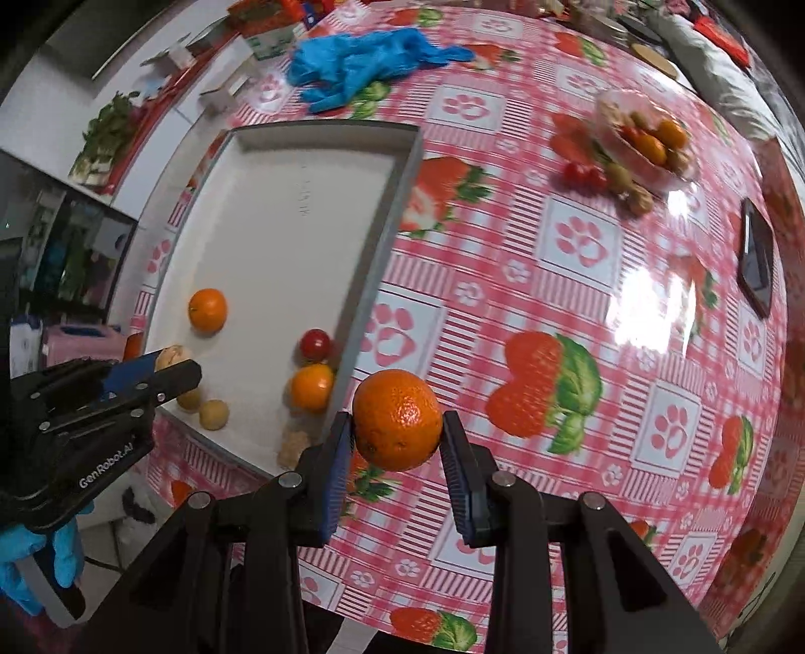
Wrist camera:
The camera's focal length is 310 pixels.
nearer item, the tablecloth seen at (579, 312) vs the whole orange: whole orange
gripper opening for the whole orange (cm): 3.0
